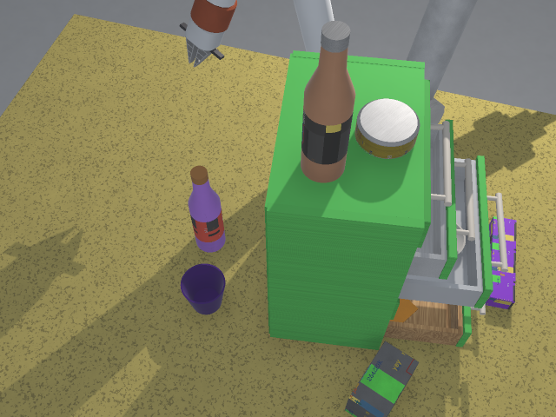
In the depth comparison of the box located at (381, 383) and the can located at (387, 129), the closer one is the can.
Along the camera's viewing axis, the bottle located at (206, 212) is 114.0 cm out.
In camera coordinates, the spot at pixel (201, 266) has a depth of 116.1 cm.
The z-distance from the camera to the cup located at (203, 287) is 121.0 cm.
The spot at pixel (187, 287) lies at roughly 116.4 cm from the camera.
